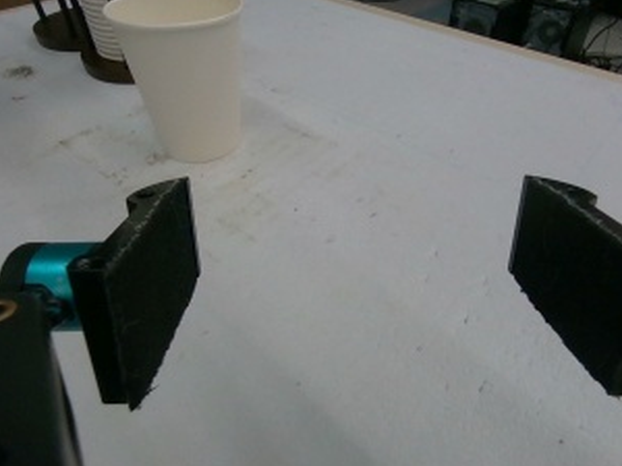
Which has the larger distance to the camera, point (266, 319) or point (432, 396)?

Point (266, 319).

Am I right that point (475, 423) is closer to the camera than point (332, 137), or not?

Yes.

which is deeper point (264, 322) or point (146, 259)

Point (264, 322).

What's the z-distance of point (409, 359) from the camera?

~19.0 centimeters.

